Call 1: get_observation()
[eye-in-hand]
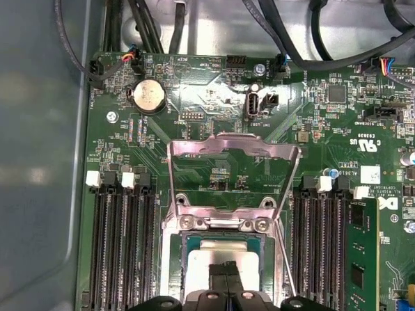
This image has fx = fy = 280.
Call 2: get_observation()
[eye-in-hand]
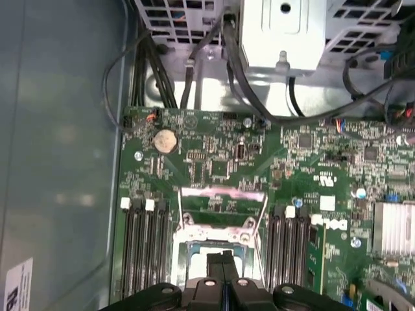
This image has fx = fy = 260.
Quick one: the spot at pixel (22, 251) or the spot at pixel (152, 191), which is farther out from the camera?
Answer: the spot at pixel (152, 191)
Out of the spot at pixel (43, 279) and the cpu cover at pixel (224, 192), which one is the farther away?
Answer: the cpu cover at pixel (224, 192)
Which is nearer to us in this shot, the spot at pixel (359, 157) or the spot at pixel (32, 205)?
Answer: the spot at pixel (32, 205)
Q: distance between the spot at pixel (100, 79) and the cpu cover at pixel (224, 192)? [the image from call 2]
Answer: 5.3 inches
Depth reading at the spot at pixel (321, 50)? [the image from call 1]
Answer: 7.5 inches
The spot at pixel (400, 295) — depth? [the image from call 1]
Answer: 6.7 inches
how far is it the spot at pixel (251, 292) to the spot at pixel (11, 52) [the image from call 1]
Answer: 5.5 inches
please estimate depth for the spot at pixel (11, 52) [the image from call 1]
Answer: 4.4 inches
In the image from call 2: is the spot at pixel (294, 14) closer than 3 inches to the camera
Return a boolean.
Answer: false
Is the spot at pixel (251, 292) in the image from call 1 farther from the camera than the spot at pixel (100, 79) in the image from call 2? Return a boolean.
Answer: false
